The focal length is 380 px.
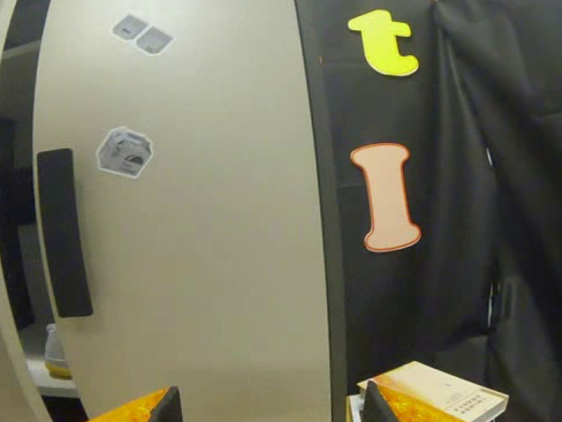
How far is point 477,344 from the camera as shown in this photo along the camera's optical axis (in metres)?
0.875

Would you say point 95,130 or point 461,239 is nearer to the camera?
point 95,130

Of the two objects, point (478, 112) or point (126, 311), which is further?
point (478, 112)

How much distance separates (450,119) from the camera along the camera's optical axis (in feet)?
3.167

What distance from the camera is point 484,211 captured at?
902mm

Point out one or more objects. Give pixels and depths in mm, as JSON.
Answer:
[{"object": "small pale box", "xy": [442, 391], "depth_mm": 578}]

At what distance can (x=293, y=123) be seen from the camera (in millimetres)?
318

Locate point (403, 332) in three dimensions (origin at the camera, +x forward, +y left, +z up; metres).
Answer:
(0.884, -0.329, -0.359)

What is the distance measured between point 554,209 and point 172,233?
0.839 meters

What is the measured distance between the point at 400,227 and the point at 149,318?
2.483 feet

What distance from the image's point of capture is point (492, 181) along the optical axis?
0.901m

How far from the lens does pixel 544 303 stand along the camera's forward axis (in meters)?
0.745

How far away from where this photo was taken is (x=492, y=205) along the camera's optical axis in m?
0.900

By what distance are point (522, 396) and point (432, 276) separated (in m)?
0.486

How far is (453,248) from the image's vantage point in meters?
0.926

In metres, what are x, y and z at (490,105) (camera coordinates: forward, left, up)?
(0.861, -0.576, 0.342)

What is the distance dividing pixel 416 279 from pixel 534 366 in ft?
1.491

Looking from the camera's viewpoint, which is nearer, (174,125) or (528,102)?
(174,125)
